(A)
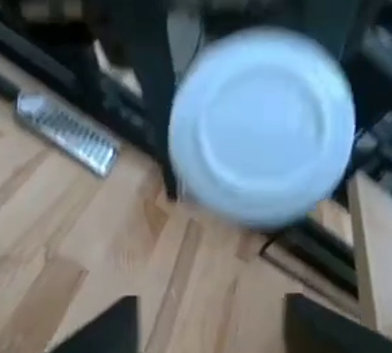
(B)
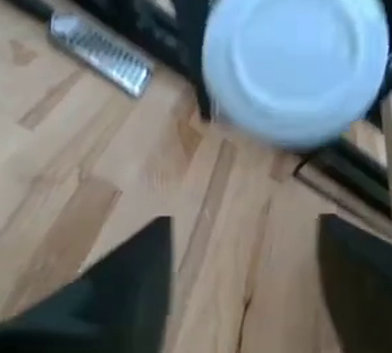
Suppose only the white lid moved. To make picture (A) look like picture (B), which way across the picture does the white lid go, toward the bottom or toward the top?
Toward the top
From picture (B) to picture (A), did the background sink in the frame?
Yes
